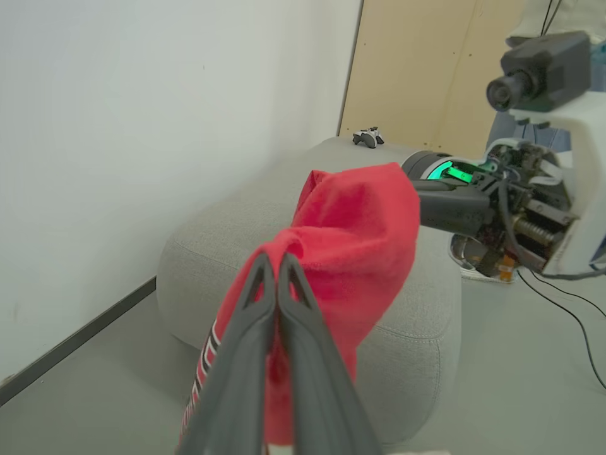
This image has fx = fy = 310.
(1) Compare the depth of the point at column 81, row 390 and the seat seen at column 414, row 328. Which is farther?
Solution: I'd go with the point at column 81, row 390.
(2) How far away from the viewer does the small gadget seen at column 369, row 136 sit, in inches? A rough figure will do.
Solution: Around 54 inches.
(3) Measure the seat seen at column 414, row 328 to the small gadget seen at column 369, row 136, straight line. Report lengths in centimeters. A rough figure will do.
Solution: Straight line: 104 centimeters.
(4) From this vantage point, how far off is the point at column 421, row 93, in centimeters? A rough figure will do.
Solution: Maybe 220 centimeters.
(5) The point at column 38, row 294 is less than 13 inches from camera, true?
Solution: No.
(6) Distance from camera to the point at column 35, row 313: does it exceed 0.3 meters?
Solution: Yes.
